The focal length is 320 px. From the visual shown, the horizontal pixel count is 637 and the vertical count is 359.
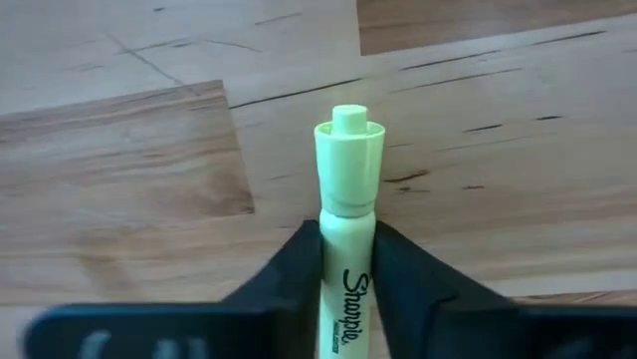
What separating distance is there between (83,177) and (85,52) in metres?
0.04

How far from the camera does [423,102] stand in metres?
0.07

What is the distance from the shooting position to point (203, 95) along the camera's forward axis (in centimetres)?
7.8

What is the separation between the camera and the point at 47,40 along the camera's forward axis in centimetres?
7.7

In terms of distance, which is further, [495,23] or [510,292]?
[510,292]

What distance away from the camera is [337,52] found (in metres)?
0.07

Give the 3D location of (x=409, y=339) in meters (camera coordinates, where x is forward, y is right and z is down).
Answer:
(0.070, 0.019, 0.034)

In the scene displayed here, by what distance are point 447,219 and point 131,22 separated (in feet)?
0.30

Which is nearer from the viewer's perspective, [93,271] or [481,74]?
[481,74]

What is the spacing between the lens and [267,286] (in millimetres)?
62

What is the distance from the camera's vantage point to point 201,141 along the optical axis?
0.276ft

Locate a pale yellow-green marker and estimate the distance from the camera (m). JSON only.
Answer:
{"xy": [347, 159], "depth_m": 0.071}

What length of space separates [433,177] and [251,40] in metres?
0.05

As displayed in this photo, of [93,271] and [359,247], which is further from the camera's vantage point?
[93,271]

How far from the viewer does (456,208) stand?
0.08m

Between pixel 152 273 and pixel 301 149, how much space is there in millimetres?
71

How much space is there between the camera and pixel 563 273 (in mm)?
88

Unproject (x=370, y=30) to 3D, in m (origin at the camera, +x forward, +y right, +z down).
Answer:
(0.067, 0.010, -0.032)
